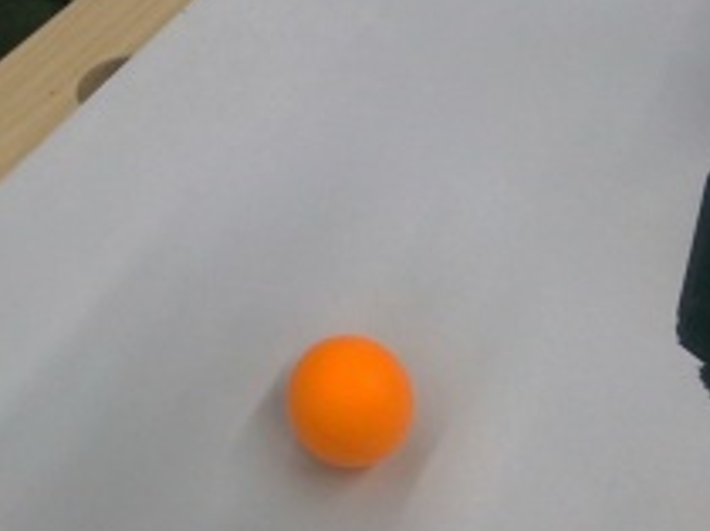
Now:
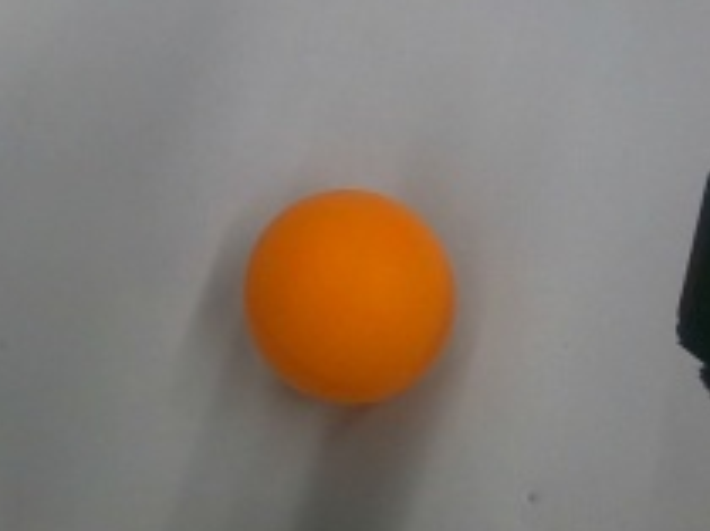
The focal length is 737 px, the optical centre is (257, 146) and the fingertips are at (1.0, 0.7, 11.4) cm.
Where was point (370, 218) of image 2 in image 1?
[368, 350]
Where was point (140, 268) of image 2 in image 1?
[224, 378]
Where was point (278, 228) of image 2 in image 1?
[315, 346]
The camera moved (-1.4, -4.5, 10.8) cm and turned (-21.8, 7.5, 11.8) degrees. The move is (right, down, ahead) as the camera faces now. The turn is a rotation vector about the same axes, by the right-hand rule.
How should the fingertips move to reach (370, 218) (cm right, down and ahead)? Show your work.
Same point in image 1: (368, 350)
Lens distortion: small
Corrected for the turn = (368, 350) rotated by (21.8, -7.5, -11.8) degrees = (278, 49)
Parallax in y = 49 - 218 = -169 px
Pixels from centre = 49 - 146 = -97 px
Depth = (focal length · move down - pixels from centre · move ahead) / parallax = (737 · (-4.5) - (-97) · 10.8) / (-169) = (-3316.5 - (-1047.6)) / (-169) = -2268.9 / (-169) = 13.4 cm
Right of the camera = (x - centre x) · depth / focal length = (370 - 257) · 13.4 / 737 = 2.1 cm
Down from the camera = (y - centre y) · depth / focal length = (218 - 146) · 13.4 / 737 = 1.3 cm
Offset = (right, down, depth) - fingertips = (2.1, 1.3, 13.4) - (1.0, 0.7, 11.4) = (1.1, 0.6, 2.0) cm
Would closing now pinch that exact spot? no
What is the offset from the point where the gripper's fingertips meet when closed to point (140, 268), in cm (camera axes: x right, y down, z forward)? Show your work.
Same point in image 1: (224, 378)
Lens distortion: small
Corrected for the turn = (224, 378) rotated by (21.8, -7.5, -11.8) degrees = (148, 104)
Parallax in y = 104 - 268 = -164 px
Pixels from centre = 104 - 146 = -42 px
Depth = (focal length · move down - pixels from centre · move ahead) / parallax = (737 · (-4.5) - (-42) · 10.8) / (-164) = (-3316.5 - (-453.6)) / (-164) = -2862.9 / (-164) = 17.5 cm
Right of the camera = (x - centre x) · depth / focal length = (140 - 257) · 17.5 / 737 = -2.8 cm
Down from the camera = (y - centre y) · depth / focal length = (268 - 146) · 17.5 / 737 = 2.9 cm
Offset = (right, down, depth) - fingertips = (-2.8, 2.9, 17.5) - (1.0, 0.7, 11.4) = (-3.8, 2.2, 6.1) cm
Would closing now pinch that exact spot? no
